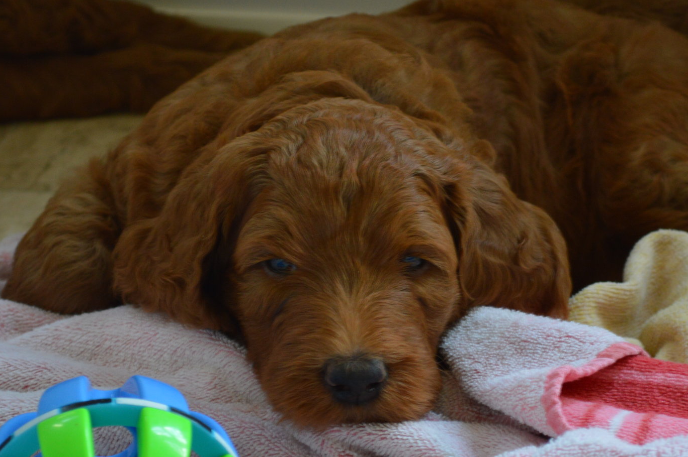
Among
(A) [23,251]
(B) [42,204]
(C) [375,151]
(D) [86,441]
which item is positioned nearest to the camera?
(D) [86,441]

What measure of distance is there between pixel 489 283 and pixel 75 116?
105 inches

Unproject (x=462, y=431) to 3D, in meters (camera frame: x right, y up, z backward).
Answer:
(0.24, -0.42, -2.13)

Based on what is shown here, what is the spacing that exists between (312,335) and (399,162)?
1.36 feet

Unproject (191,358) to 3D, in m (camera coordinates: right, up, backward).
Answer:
(-0.34, -0.29, -2.38)

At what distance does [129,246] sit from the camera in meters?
2.52

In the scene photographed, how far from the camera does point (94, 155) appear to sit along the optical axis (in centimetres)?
401

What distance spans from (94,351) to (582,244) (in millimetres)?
1522

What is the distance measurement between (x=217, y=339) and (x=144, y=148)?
580 millimetres

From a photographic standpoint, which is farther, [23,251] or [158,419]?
[23,251]

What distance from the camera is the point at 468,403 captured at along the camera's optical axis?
2.26m

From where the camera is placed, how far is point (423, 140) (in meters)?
2.36

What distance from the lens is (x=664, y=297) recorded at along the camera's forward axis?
2777 millimetres

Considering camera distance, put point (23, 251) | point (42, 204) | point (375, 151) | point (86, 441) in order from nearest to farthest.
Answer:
point (86, 441)
point (375, 151)
point (23, 251)
point (42, 204)

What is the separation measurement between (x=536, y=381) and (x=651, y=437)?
0.24 metres

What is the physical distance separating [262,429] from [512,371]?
0.54 m

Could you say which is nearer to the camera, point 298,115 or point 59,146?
point 298,115

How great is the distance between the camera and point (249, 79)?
8.85ft

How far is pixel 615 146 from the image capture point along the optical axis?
10.2ft

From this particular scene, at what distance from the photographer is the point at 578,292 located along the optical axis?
9.35ft

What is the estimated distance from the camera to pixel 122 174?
2.78m

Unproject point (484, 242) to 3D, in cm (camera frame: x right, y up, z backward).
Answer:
(32, -3, -237)

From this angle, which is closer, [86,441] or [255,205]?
[86,441]
